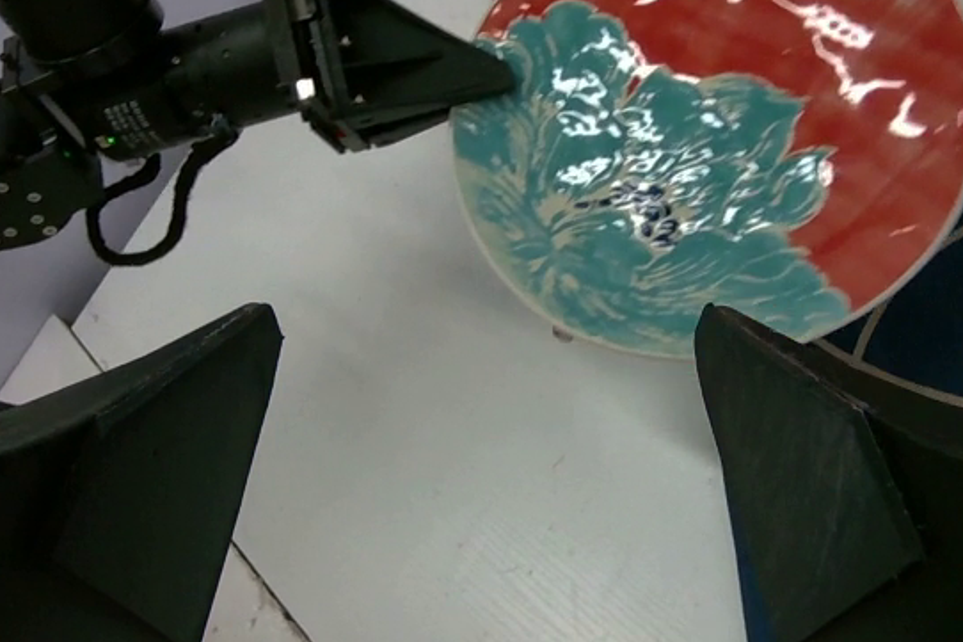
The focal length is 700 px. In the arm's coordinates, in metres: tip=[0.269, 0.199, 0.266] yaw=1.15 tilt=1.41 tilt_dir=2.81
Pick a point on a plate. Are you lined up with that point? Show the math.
Plate: pixel (729, 136)
Going straight down, the gripper lands at: (748, 494)
Offset right in the image ≈ 0.041 m (measured in the arm's xy plane; from this camera angle, the point appears left of the landing spot)
Offset up in the image ≈ 0.120 m
Image right, in the arm's axes = (cos(yaw), sin(yaw)) = (cos(1.15), sin(1.15)) = (0.408, 0.913)
Image up, in the arm's axes = (-sin(yaw), cos(yaw)) = (-0.913, 0.408)
Move = offset right × image right + offset up × image up = 0.041 × (0.408, 0.913) + 0.120 × (-0.913, 0.408) = (-0.093, 0.086) m
Goal = tip + move = (0.269, 0.199) + (-0.093, 0.086) = (0.176, 0.285) m
Length of the move = √((-0.093)² + 0.086²) = 0.127 m
Lined up (within 0.02 m)? 0.127 ≥ 0.02, so no
